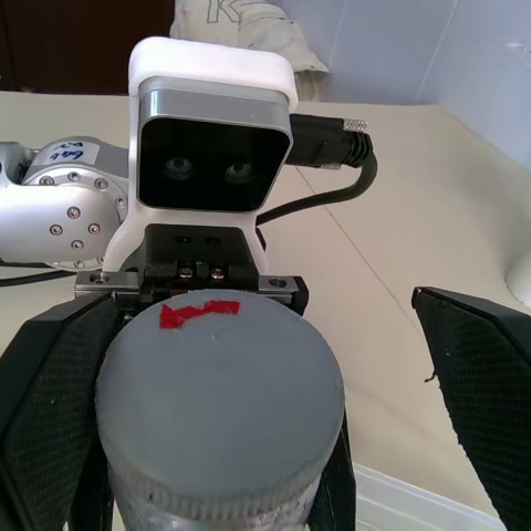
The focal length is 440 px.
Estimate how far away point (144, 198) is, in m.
0.137
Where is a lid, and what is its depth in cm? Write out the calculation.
Pixel: (219, 382)
Endpoints: (96, 410), (344, 410)
Span in pixels = 344 - 96 = 248 px
Real span ≈ 4.4 cm
Depth = focal length × real span / span in pixels = 440 × 4.4 / 248 = 7.8 cm
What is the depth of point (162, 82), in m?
0.112
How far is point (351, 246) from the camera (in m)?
0.465
